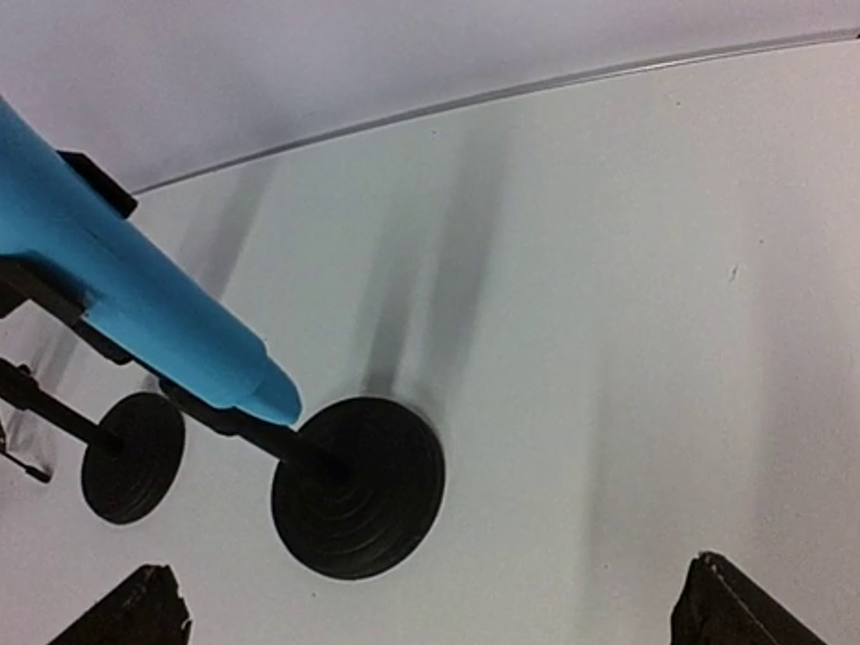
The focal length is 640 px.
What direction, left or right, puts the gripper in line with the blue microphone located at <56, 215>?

left

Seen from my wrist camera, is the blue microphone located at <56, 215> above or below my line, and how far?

up 37 mm

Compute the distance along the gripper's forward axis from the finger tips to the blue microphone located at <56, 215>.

83 mm

